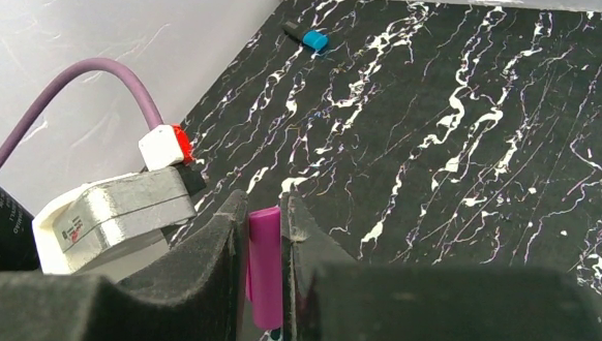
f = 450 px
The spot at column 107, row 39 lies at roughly 62 centimetres from the camera.
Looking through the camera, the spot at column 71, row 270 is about 17 centimetres away.
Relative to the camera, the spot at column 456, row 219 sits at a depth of 44 centimetres.
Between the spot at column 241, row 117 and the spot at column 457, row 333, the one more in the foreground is the spot at column 457, row 333.
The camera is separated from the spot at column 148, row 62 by 68 centimetres.
